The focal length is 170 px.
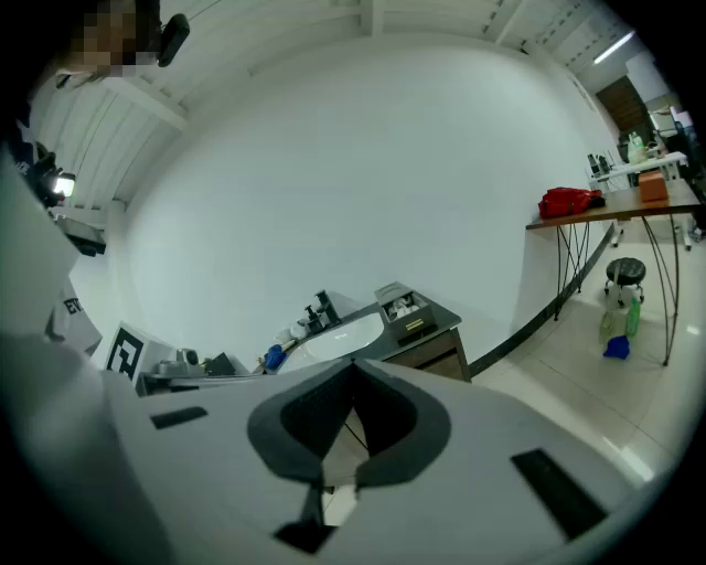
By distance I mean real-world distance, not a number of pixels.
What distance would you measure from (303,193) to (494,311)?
4.112ft

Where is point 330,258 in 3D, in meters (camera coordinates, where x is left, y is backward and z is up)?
(0.118, -0.806, 0.101)

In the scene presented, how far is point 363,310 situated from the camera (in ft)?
2.642

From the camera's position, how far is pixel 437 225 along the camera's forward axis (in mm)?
776

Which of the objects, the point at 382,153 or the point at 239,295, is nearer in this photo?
the point at 382,153

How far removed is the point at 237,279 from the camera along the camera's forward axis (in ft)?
2.718

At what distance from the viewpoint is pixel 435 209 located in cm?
76.8

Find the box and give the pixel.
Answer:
[407,308]

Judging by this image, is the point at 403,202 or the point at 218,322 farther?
the point at 218,322

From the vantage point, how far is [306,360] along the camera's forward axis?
70.8cm

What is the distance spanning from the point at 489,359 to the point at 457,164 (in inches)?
46.41

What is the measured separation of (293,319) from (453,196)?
1071mm

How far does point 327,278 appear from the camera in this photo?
2.677 feet

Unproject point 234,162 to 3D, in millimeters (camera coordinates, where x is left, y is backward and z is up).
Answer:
(726, -756, 707)

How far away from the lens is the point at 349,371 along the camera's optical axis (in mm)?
98

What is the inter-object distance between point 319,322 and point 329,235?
1.405 ft

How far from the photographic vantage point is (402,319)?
1.294ft

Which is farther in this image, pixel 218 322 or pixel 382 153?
pixel 218 322
